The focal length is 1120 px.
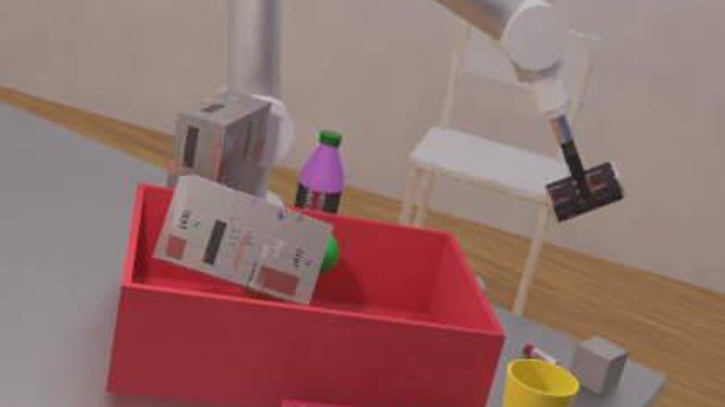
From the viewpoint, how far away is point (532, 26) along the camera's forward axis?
66.29 inches

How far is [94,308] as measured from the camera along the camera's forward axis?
133.9 centimetres

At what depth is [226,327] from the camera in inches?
45.73

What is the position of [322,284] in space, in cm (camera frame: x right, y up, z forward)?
(-5.2, -10.6, 147.9)

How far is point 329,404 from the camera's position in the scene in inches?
47.56

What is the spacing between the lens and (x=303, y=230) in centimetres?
128.1

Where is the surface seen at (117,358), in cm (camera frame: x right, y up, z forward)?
(-24.5, -15.6, 115.9)

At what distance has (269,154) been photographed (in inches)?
64.00

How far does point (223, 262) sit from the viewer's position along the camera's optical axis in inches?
49.05

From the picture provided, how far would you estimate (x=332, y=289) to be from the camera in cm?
148.3

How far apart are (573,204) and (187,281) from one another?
0.660 meters

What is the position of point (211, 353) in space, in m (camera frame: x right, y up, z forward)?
(-0.154, -0.154, 1.170)

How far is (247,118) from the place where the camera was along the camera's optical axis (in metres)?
1.472
